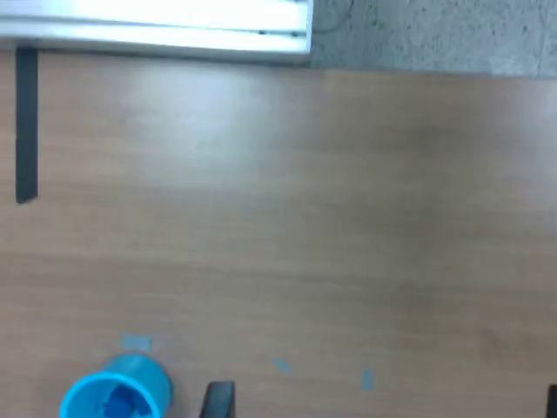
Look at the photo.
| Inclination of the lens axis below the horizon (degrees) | 84 |
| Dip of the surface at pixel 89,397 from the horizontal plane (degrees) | 77 |
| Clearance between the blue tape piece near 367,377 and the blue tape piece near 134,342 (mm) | 228 |
